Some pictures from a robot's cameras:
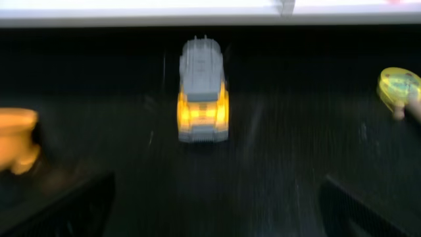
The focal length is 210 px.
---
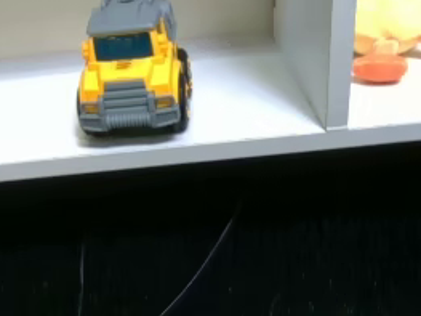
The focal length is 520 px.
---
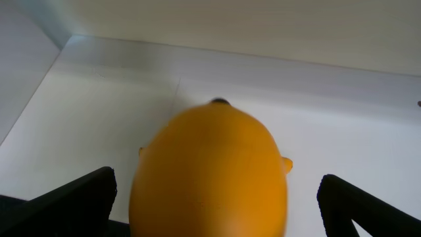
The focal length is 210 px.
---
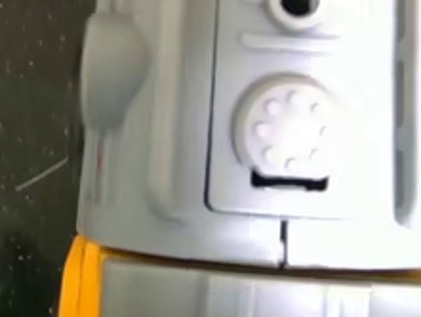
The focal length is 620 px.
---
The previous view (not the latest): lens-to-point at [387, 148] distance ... 19.0cm.
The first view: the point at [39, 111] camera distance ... 29.5cm.
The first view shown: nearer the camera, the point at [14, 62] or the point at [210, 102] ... The point at [210, 102].
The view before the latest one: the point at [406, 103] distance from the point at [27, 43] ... 39.4cm.
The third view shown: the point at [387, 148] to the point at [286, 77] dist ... 11.1cm.
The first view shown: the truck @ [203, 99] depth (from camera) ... 21.4cm.
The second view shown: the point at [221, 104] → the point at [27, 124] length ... 12.6cm.
